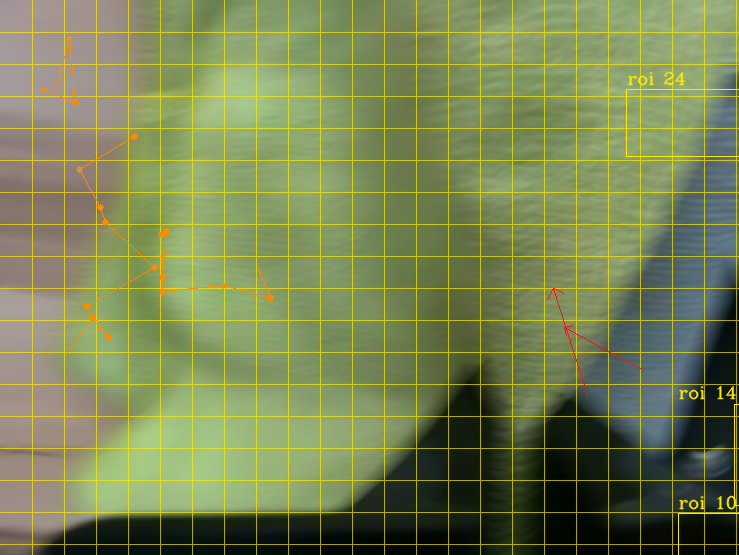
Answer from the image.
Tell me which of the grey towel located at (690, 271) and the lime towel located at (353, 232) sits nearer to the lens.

grey towel

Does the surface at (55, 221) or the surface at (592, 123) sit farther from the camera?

surface at (55, 221)

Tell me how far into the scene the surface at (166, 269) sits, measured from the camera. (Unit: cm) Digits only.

17.3

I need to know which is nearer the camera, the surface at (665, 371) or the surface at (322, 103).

surface at (665, 371)

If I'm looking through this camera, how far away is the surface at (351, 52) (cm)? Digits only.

15.1

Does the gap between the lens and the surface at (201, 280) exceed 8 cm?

yes

